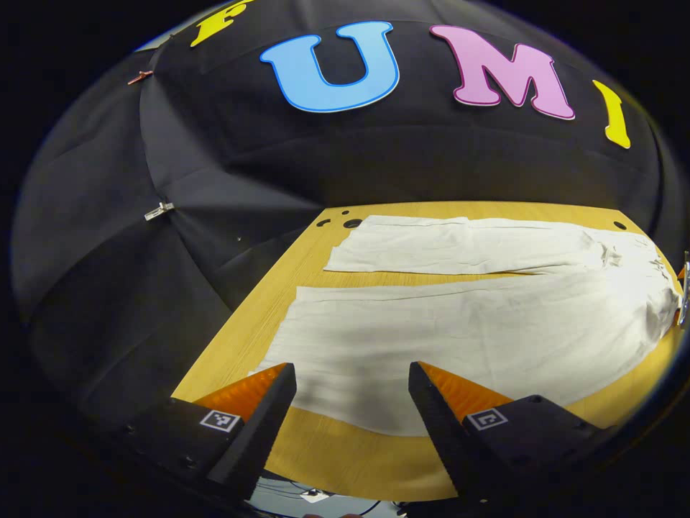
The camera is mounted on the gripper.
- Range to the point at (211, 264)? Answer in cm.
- 63.8 cm
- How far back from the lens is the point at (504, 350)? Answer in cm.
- 18.8 cm
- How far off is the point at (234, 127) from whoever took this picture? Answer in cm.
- 47.6 cm
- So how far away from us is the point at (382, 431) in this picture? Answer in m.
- 0.154 m
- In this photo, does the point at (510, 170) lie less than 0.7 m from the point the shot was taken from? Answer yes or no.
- Yes
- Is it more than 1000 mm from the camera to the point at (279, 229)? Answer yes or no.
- No
